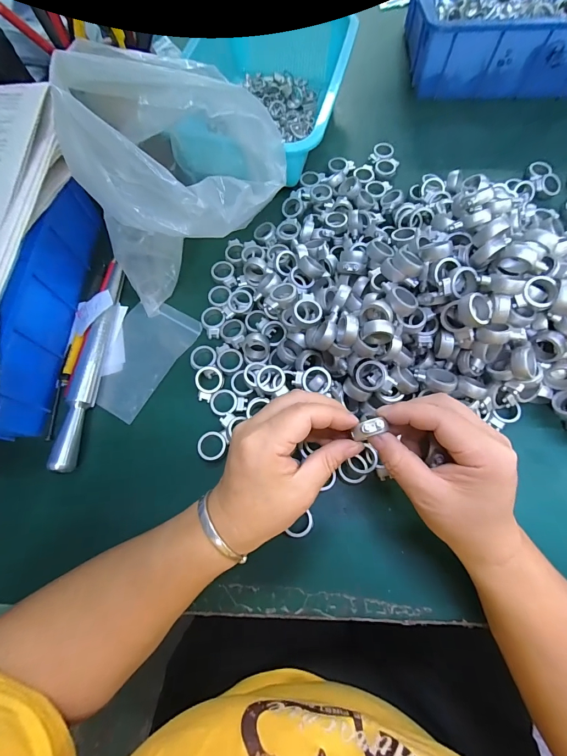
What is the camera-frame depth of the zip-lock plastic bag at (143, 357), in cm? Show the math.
Edges: (174, 308), (105, 411)
Actual span across the line of sight ≈ 12.6 cm
Span in pixels = √((174 − 105)² + (411 − 308)²) = 124 px
Focal length ≈ 340 px
Depth = focal length × actual span / span in pixels = 340 × 12.6 / 124 = 34.5 cm
